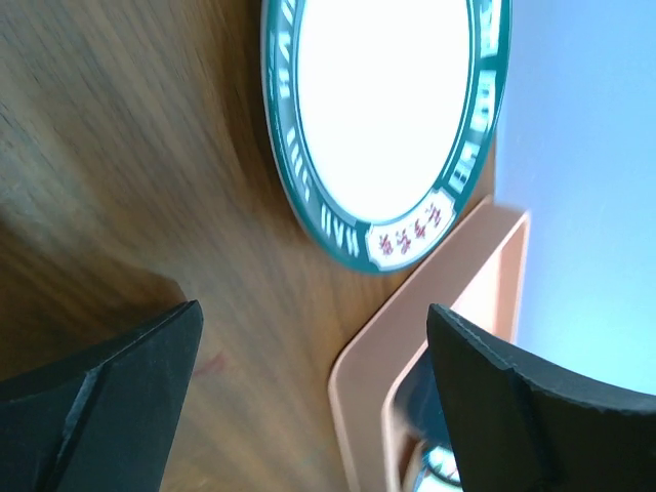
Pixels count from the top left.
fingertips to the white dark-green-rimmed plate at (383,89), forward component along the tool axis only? 109 millimetres
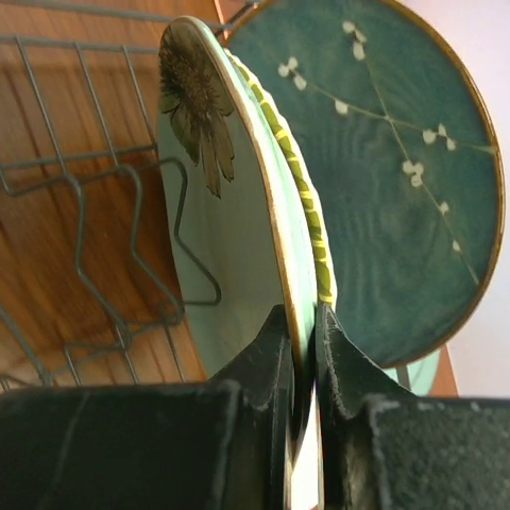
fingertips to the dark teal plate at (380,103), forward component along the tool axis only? 112 millimetres
